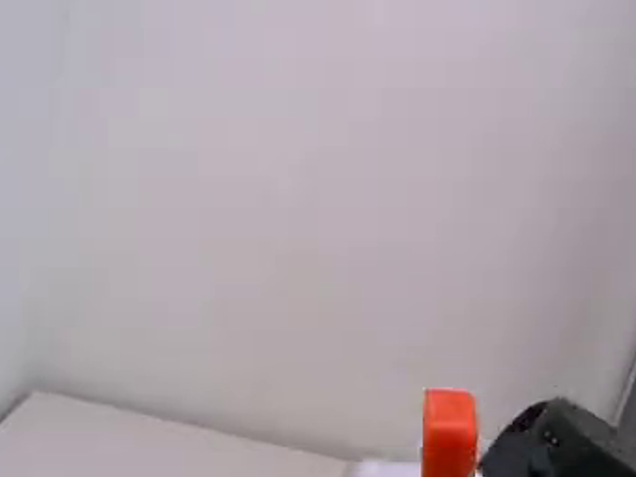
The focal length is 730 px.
(1) Please give distance of the surface at (431, 272) from the surface at (558, 77).
A: 526 mm
B: 286 mm
Solution: B
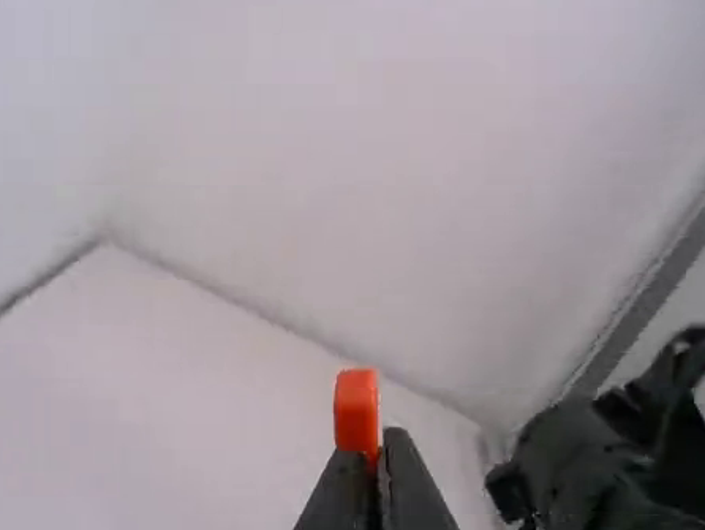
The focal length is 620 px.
(2) Please give distance of the surface at (297, 353) from the surface at (19, 372).
A: 249 mm
B: 409 mm
Solution: B
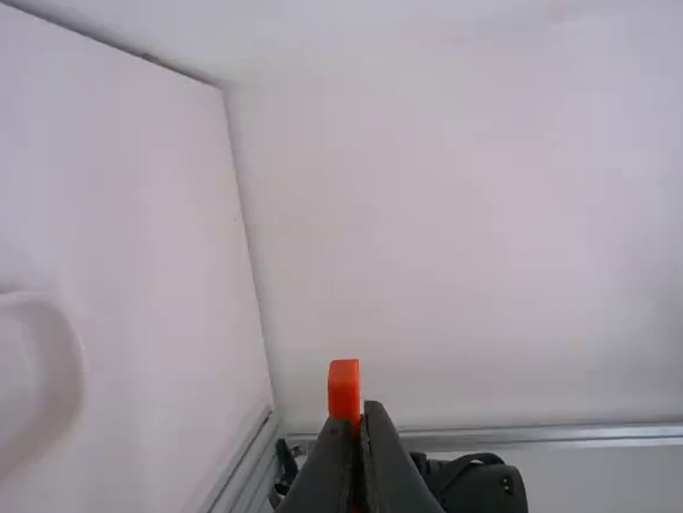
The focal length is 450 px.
(3) Please give distance of the surface at (464, 99) from the surface at (310, 460).
A: 1533 mm
B: 891 mm
Solution: B
